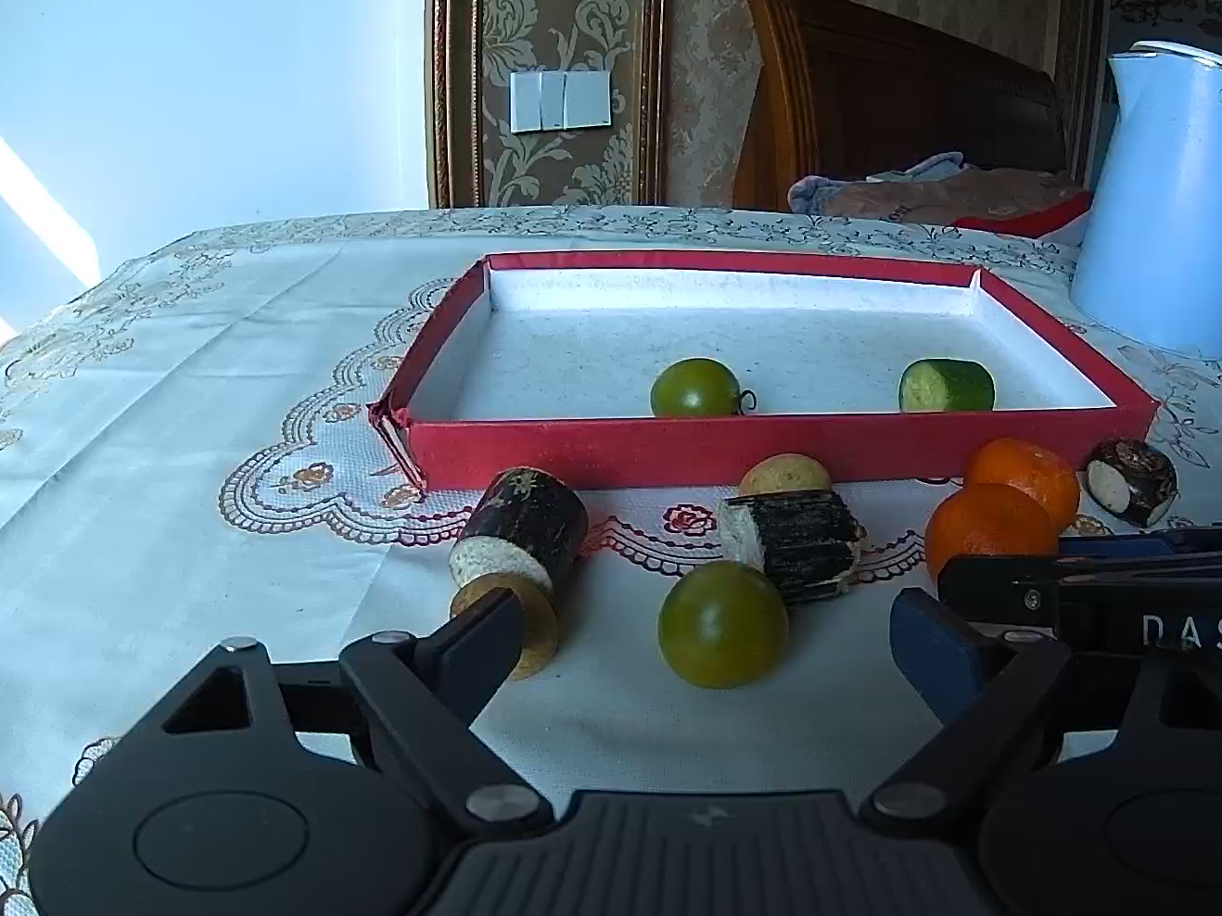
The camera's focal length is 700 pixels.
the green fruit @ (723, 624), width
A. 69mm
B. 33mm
B
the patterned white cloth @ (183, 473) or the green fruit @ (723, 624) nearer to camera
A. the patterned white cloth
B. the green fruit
B
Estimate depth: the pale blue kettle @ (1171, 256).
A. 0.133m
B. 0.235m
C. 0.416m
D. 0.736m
C
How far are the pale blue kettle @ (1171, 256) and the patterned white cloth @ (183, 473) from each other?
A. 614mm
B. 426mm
A
